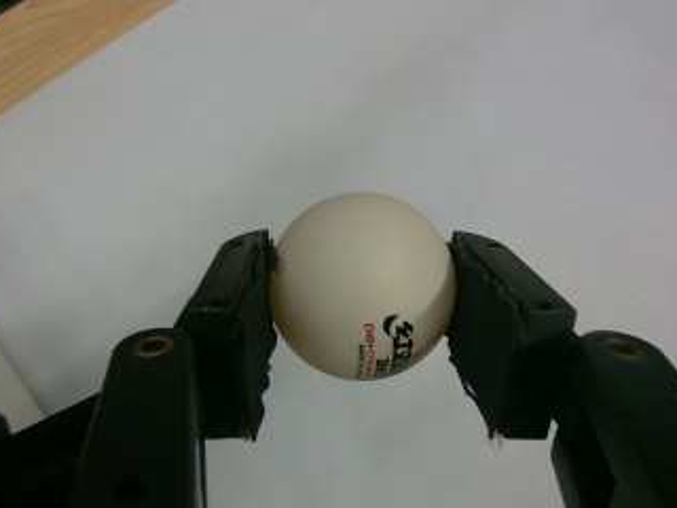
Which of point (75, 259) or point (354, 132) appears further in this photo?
point (354, 132)

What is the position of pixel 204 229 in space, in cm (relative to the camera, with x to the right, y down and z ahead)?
(-7.6, -1.4, 25.7)

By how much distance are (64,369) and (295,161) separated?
16.8cm

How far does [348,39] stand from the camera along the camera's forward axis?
0.998ft

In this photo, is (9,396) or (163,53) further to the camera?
(163,53)

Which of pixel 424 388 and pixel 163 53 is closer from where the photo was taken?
pixel 424 388

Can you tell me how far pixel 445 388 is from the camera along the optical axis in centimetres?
23.6

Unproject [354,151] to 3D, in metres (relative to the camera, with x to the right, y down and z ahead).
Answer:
(0.009, -0.062, 0.278)

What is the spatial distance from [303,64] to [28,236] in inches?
7.68

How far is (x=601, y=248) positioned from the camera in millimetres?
265

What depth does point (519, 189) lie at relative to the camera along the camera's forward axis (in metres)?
0.274

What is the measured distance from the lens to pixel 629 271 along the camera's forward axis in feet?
0.857

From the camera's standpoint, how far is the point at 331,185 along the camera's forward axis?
0.270 meters

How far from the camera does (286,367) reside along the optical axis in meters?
0.236

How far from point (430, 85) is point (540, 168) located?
8.5cm

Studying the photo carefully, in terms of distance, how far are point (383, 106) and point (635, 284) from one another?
0.176 meters

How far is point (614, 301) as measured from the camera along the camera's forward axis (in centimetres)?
25.5
